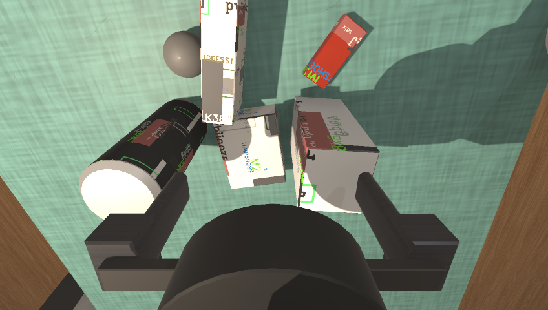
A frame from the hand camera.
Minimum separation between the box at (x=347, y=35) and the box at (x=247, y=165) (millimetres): 42
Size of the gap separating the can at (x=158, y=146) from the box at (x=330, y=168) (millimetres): 91
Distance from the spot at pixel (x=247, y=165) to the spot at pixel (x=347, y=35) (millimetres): 152
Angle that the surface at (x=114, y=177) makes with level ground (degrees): 0
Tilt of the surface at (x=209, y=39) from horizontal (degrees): 0
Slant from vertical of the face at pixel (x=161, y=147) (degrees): 0
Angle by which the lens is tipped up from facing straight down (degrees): 29
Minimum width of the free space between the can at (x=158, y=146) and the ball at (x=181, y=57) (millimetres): 28
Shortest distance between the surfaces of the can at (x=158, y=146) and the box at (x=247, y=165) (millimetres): 14
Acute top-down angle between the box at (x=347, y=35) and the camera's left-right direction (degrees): 56
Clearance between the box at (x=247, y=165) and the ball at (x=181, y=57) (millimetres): 44
